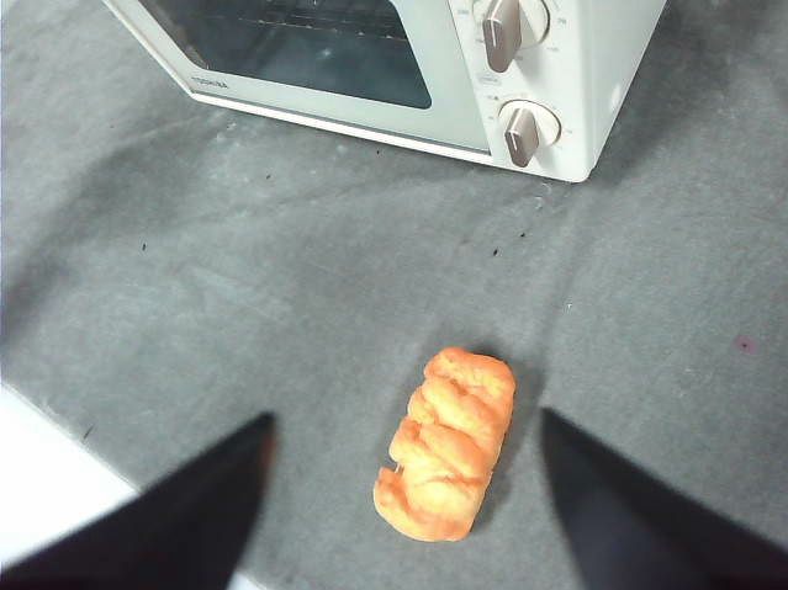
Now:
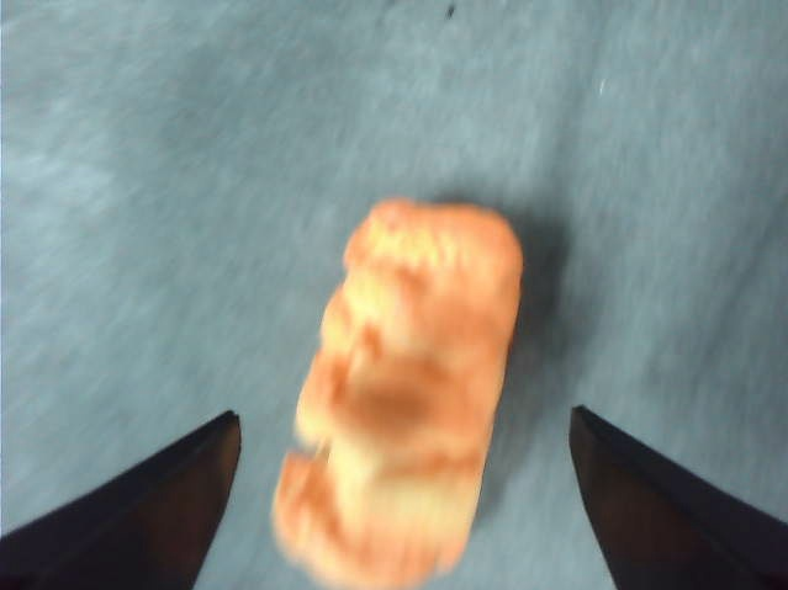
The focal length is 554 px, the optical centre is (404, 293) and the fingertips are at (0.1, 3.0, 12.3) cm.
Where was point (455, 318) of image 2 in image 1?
[478, 409]
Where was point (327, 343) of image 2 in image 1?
[410, 412]
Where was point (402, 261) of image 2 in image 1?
[454, 378]
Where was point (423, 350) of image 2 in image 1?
[460, 422]
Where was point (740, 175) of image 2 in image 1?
[635, 360]
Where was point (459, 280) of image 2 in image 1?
[481, 391]
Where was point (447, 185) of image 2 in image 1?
[482, 342]
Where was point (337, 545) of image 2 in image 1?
[404, 512]
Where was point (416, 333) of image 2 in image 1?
[457, 413]
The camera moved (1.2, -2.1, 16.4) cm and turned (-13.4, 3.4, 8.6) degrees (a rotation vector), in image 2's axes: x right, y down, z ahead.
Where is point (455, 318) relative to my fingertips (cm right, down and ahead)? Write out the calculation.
Match in image 1: (478, 409)
Lens distortion: small
Without the rotation = (478, 409) rotated by (13.4, -3.4, -8.6) degrees = (450, 268)
Disparity in y = 268 − 318 = -50 px
Pixels from centre = 268 − 293 = -25 px
Depth = (focal length × move down − pixels from centre × move ahead) ÷ disparity = (554 × (-2.1) − (-25) × 16.4) ÷ (-50) = (-1163.4 − (-410)) ÷ (-50) = -753.4 ÷ (-50) = 15.1 cm
Right of the camera = (x − centre x) × depth ÷ focal length = (455 − 404) × 15.1 ÷ 554 = 1.4 cm
Down from the camera = (y − centre y) × depth ÷ focal length = (318 − 293) × 15.1 ÷ 554 = 0.7 cm
Offset = (right, down, depth) − fingertips = (1.4, 0.7, 15.1) − (0.1, 3.0, 12.3) = (1.3, -2.3, 2.8) cm
Between the fingers? no
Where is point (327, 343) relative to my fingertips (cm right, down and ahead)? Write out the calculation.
Match in image 1: (410, 412)
Lens distortion: small
Without the rotation = (410, 412) rotated by (13.4, -3.4, -8.6) degrees = (385, 281)
Disparity in y = 281 − 343 = -62 px
Pixels from centre = 281 − 293 = -12 px
Depth = (focal length × move down − pixels from centre × move ahead) ÷ disparity = (554 × (-2.1) − (-12) × 16.4) ÷ (-62) = (-1163.4 − (-196.8)) ÷ (-62) = -966.6 ÷ (-62) = 15.6 cm
Right of the camera = (x − centre x) × depth ÷ focal length = (327 − 404) × 15.6 ÷ 554 = -2.2 cm
Down from the camera = (y − centre y) × depth ÷ focal length = (343 − 293) × 15.6 ÷ 554 = 1.4 cm
Offset = (right, down, depth) − fingertips = (-2.2, 1.4, 15.6) − (0.1, 3.0, 12.3) = (-2.3, -1.6, 3.3) cm
Between the fingers? no
